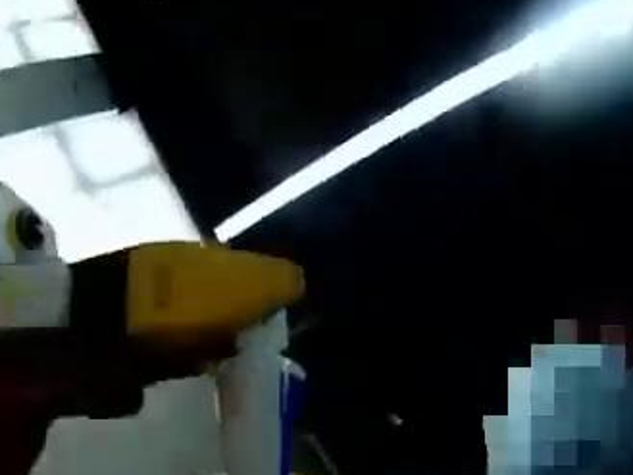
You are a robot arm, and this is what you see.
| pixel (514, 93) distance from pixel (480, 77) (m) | 0.44 |
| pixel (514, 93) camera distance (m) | 1.85 |
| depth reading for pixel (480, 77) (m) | 1.57 |
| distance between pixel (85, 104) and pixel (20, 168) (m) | 0.83 |
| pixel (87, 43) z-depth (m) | 2.96 |
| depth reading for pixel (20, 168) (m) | 2.18 |
